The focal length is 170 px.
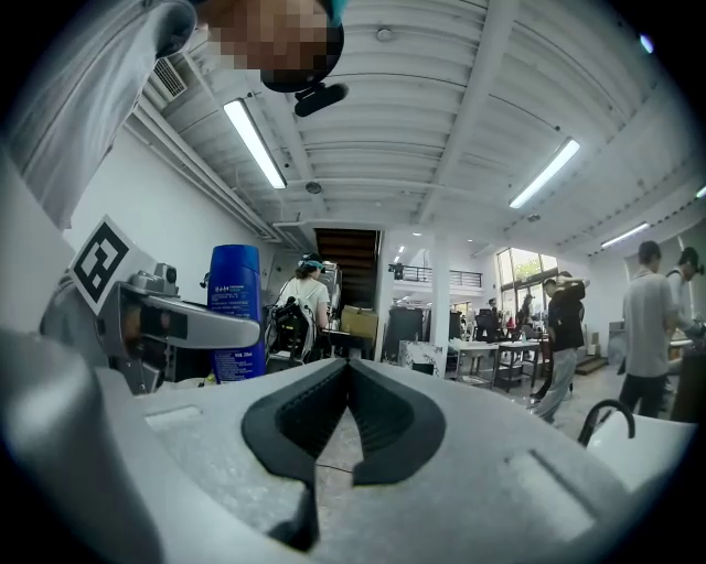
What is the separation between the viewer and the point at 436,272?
7.856 feet

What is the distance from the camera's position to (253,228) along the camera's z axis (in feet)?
9.764

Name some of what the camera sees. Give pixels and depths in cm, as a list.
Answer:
- bottle [236, 311]: 12.9 cm

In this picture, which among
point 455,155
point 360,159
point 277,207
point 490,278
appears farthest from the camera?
point 490,278

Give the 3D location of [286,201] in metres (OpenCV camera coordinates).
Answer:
(-1.102, -1.314, 2.661)

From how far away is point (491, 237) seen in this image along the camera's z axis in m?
2.462

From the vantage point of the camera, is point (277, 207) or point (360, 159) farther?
point (277, 207)

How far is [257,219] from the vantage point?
259.2 cm

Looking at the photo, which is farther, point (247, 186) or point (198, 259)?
point (247, 186)

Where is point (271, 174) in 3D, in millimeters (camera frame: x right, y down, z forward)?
(-886, -1163, 1629)

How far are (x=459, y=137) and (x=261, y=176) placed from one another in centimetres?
250.2

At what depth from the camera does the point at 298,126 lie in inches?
52.62

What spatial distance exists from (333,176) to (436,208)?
1.673 m

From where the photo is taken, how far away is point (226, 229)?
96.27 inches

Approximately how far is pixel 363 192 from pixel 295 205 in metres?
1.270

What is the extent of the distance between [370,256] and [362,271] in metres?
0.535

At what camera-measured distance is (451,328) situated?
2.417m

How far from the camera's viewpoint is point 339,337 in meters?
1.918
